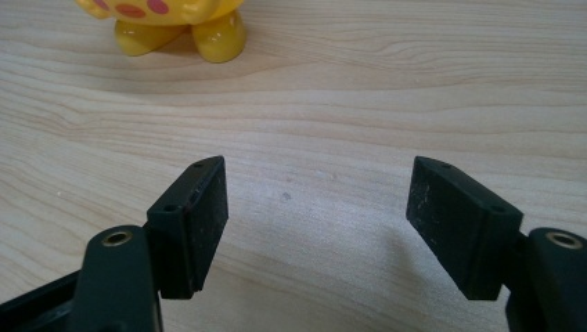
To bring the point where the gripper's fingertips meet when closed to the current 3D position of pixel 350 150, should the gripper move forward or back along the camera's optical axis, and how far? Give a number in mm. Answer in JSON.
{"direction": "forward", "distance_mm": 26}

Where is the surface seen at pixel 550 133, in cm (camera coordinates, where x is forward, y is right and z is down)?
(13.2, 11.4, -1.4)

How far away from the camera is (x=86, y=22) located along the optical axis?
229 millimetres

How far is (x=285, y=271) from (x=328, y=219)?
2.7 cm

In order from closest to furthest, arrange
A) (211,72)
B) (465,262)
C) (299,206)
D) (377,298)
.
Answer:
(465,262) → (377,298) → (299,206) → (211,72)

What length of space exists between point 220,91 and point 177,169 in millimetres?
53

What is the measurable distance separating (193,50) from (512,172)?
18.7cm

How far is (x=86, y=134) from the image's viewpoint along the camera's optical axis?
0.534ft

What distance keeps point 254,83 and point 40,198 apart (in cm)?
12.0

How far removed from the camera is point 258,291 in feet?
0.360

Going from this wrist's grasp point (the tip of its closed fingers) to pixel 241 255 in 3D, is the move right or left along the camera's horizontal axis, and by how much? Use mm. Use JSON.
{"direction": "left", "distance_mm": 29}

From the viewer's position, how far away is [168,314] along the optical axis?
4.28 inches

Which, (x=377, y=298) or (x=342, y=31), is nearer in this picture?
(x=377, y=298)

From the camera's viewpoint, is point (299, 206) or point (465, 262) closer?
point (465, 262)

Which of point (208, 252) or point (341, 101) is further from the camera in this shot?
point (341, 101)

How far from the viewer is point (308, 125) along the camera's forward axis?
5.88 inches

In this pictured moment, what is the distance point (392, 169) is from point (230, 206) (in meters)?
0.072

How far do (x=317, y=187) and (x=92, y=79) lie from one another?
0.163 metres

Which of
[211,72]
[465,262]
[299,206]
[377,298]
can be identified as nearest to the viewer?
[465,262]

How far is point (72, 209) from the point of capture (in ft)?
0.451

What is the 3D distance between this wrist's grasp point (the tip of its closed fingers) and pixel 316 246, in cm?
2.5

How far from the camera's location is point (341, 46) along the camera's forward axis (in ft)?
0.590

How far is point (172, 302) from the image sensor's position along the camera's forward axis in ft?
0.364

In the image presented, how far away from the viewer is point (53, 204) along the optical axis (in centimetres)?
14.0

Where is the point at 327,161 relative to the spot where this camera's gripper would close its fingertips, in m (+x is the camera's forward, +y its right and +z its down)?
(0.024, 0.007, -0.009)

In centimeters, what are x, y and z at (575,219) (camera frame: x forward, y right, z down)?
(11.1, 10.5, 2.0)

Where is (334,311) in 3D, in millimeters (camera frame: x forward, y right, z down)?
(103, 14, 50)
